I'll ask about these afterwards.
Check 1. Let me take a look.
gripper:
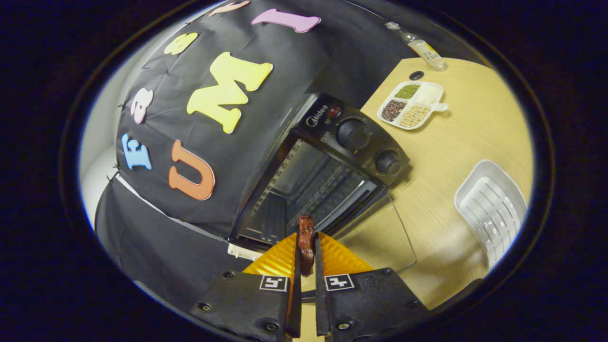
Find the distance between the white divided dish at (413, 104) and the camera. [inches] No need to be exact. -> 9 inches
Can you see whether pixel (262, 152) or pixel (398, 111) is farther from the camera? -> Pixel (262, 152)
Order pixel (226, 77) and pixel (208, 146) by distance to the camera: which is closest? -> Pixel (226, 77)
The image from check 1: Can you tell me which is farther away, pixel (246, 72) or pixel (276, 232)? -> Pixel (246, 72)
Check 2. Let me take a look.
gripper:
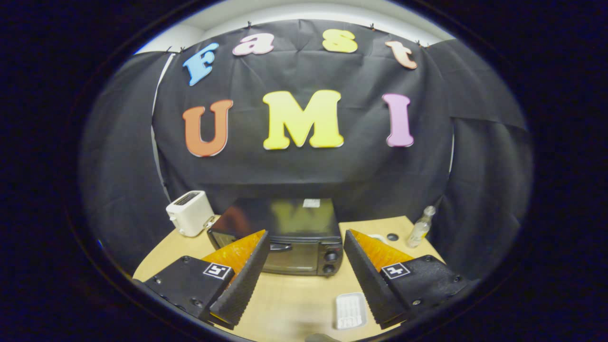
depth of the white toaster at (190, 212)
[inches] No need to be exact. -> 18 inches
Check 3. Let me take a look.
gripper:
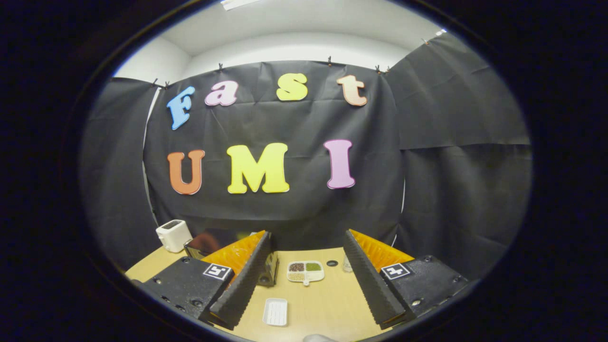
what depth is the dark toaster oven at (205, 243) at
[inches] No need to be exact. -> 18 inches
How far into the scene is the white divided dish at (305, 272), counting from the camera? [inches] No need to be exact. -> 20 inches
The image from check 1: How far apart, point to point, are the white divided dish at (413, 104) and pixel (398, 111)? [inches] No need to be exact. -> 2 inches
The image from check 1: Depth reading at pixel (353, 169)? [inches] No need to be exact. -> 7 inches
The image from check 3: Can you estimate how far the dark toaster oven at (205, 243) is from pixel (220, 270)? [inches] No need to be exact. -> 24 inches
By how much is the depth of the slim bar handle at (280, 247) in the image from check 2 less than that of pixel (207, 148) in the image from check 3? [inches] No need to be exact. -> 18 inches
